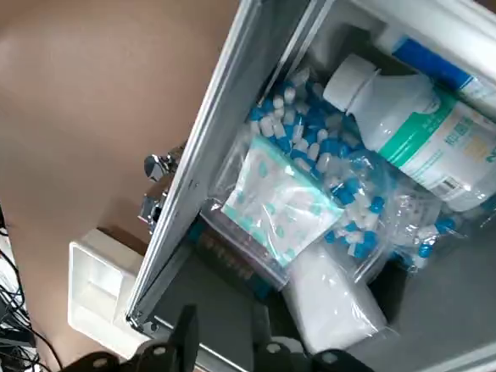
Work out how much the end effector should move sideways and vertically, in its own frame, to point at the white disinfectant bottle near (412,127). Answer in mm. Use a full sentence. The gripper should go 91 millimeters to the right and 91 millimeters up.
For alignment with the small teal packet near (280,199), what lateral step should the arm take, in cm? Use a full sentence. The side offset from the fingertips to the small teal packet near (280,199) works out to 3.1 centimeters to the right.
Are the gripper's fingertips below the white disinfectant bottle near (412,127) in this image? Yes.
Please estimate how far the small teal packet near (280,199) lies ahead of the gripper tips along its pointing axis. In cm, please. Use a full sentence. Ignoring sideways offset, the small teal packet near (280,199) is ahead of the fingertips along the gripper's axis by 5.2 centimeters.
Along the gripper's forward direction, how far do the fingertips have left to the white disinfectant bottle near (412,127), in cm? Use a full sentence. Measured along the approach axis, the fingertips are short of the white disinfectant bottle near (412,127) by 1.5 centimeters.
